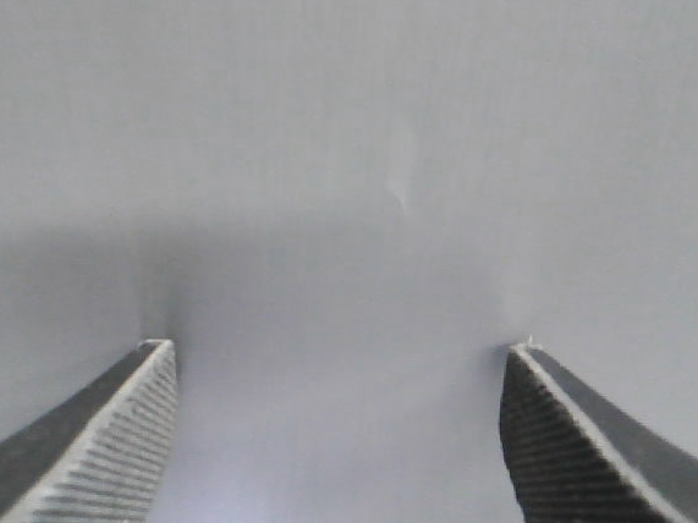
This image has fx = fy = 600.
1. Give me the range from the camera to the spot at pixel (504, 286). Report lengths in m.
0.125m
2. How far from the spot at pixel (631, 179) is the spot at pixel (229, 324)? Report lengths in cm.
8.3cm
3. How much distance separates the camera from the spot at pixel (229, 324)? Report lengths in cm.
12.3cm
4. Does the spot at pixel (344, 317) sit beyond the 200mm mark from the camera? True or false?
False
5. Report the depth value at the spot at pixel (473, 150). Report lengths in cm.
10.9cm
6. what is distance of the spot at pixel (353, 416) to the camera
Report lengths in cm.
14.0cm
